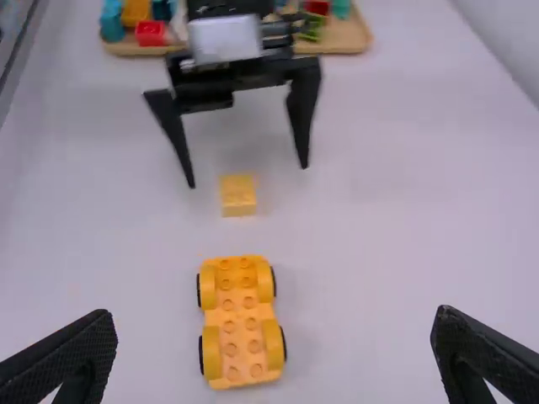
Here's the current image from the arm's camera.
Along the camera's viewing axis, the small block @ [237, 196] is 30.2 centimeters out.
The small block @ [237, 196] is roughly 3.3 centimeters across.
